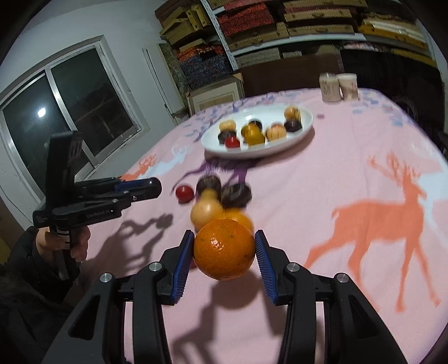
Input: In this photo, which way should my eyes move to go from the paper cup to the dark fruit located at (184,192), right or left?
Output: left
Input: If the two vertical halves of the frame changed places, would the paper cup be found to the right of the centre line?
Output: no
